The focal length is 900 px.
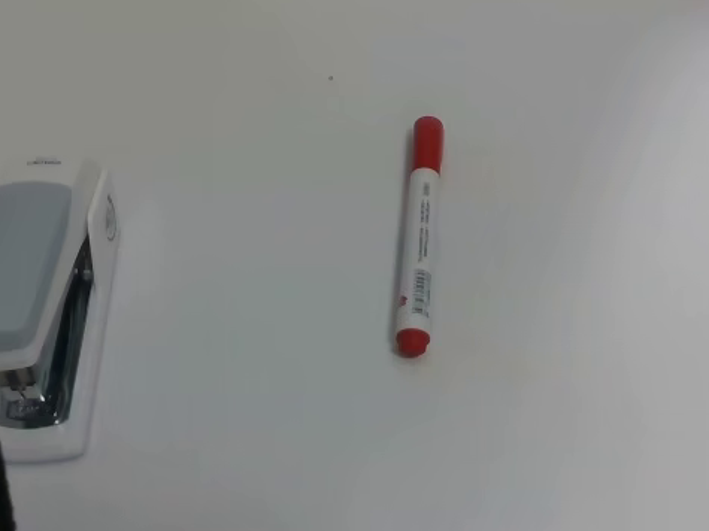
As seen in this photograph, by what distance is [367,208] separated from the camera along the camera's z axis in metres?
0.46

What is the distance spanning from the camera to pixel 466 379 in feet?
1.28

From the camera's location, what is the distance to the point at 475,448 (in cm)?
37.0

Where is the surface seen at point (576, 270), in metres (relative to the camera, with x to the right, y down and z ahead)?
(0.105, 0.002, 0.424)

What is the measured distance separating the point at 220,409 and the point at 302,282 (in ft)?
0.25

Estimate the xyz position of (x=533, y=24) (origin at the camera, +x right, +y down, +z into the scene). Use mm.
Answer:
(107, -143, 539)

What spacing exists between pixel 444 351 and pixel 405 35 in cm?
22.6

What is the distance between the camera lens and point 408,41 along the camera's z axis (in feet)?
1.76

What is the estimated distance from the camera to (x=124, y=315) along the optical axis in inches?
16.70

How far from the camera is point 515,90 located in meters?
0.51

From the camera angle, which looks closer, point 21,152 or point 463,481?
point 463,481

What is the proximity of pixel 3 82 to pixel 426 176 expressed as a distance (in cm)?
25.9

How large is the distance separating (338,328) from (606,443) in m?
0.13

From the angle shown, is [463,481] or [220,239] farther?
[220,239]

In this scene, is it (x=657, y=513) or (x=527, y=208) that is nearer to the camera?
(x=657, y=513)

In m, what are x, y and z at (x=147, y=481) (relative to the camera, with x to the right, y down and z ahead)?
(-0.085, 0.088, 0.370)

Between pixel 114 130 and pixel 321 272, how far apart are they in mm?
156

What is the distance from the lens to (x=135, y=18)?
1.857 feet

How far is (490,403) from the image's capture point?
38.3 centimetres

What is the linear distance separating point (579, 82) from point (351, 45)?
0.14m

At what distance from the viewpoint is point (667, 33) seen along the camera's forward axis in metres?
0.53
